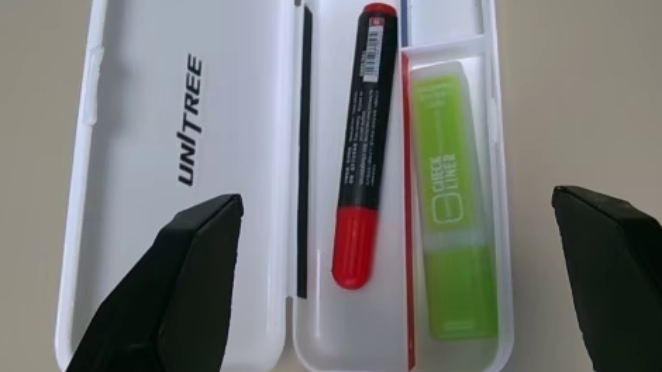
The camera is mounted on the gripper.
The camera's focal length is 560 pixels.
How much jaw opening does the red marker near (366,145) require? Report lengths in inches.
approx. 0.7 in
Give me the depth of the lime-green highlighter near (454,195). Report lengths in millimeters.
approx. 225 mm
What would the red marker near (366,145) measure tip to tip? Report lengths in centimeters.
approx. 12.5 cm
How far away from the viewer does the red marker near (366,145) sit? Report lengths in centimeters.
approx. 23.5 cm
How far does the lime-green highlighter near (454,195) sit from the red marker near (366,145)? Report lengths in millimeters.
approx. 42 mm
